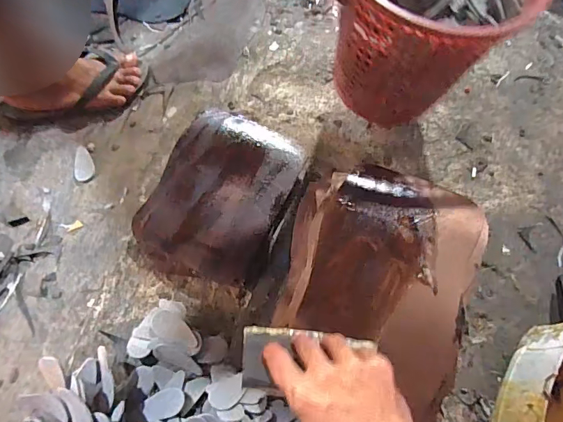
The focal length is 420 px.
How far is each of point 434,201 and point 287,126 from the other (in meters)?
0.33

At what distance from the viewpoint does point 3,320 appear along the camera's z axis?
624mm

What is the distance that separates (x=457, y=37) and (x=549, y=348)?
39.3 centimetres

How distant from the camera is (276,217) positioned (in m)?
0.66

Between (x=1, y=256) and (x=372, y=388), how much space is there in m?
0.62

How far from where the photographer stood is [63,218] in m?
0.70

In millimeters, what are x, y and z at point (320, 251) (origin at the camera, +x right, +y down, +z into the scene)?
(45, 47, 485)

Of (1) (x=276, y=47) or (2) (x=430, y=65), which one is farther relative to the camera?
(1) (x=276, y=47)

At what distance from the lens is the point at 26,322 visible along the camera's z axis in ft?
2.00

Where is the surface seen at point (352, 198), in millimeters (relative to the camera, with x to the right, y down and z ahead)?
(85, -15, 508)

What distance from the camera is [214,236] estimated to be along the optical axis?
2.075ft

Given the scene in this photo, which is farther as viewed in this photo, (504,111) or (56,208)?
(504,111)

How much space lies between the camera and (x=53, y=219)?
70.1cm

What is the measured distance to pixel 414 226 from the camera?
49.4 cm

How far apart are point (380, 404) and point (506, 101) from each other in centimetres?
67.9

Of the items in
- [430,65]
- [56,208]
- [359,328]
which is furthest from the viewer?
[56,208]

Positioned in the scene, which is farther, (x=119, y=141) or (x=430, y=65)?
(x=119, y=141)

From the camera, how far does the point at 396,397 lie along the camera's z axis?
329mm

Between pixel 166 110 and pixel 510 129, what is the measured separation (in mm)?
618

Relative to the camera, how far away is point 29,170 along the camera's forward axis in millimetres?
735

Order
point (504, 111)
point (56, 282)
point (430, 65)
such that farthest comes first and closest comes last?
point (504, 111) → point (56, 282) → point (430, 65)

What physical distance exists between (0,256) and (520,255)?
2.699ft

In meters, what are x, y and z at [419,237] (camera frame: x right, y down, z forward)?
(0.159, 0.030, 0.488)
